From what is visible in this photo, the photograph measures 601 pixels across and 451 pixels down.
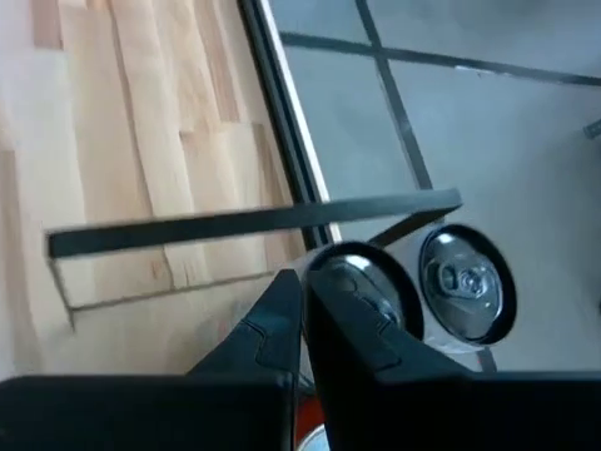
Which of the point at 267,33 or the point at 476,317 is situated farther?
the point at 267,33

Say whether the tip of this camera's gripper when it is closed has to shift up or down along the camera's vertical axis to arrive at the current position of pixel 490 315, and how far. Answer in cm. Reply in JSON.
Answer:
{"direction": "down", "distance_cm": 2.1}

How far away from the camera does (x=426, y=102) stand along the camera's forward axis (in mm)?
1880

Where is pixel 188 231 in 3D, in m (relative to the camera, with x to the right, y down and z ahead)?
(-0.043, 0.002, 0.154)

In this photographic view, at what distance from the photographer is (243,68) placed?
425 millimetres

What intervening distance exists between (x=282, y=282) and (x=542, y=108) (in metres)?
2.644

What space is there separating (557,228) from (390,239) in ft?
6.719

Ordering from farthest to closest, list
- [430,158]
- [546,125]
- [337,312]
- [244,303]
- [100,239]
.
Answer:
[546,125]
[430,158]
[244,303]
[100,239]
[337,312]

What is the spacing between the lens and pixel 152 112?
0.361m

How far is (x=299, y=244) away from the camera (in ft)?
1.251

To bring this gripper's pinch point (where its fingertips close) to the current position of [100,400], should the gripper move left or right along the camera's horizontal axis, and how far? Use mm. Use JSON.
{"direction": "left", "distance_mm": 20}

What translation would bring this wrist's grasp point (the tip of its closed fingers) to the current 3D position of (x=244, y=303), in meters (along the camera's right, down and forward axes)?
(-0.043, 0.039, 0.183)

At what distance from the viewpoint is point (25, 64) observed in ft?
1.064

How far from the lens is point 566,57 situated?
262.3 cm

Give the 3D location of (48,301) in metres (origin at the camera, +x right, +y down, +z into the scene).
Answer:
(-0.179, 0.054, 0.276)

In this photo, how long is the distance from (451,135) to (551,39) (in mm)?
1389

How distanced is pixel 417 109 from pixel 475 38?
786 mm

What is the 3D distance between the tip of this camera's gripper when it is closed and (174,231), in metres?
0.067

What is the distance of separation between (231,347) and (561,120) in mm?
2748

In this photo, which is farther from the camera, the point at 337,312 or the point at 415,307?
the point at 415,307

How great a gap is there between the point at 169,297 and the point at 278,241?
12.7cm

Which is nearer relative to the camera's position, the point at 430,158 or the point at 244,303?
the point at 244,303

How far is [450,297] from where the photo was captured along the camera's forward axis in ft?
0.575

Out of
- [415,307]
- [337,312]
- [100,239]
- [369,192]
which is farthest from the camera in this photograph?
[369,192]

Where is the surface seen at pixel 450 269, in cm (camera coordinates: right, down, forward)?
(6.5, 1.9, 18.1)

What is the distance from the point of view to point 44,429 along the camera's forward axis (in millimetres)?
33

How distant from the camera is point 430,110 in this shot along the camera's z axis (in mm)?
1871
